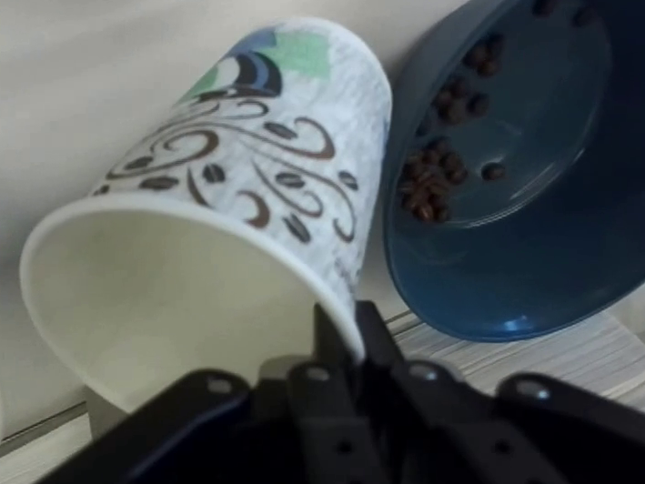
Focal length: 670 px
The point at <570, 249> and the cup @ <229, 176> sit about 25.9 centimeters from each other.
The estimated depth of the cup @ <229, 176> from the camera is 14.4 centimeters.
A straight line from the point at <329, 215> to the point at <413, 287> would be 16.5 centimeters long.
